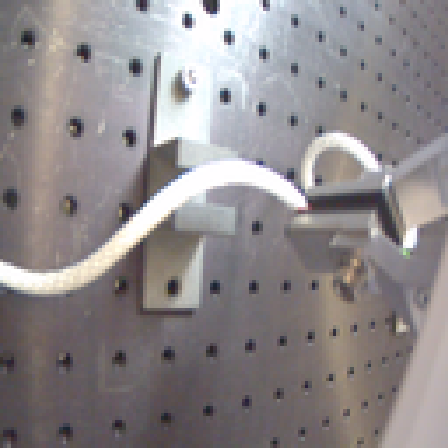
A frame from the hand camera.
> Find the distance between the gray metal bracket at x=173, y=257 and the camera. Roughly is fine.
0.17 m, roughly.
